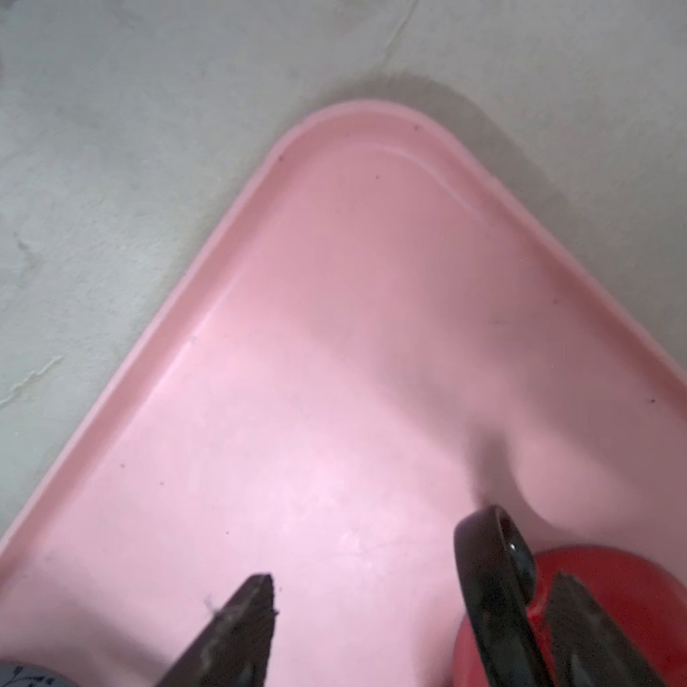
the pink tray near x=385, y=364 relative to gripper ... Left by 0.006 m / up by 0.021 m / forward by 0.062 m.
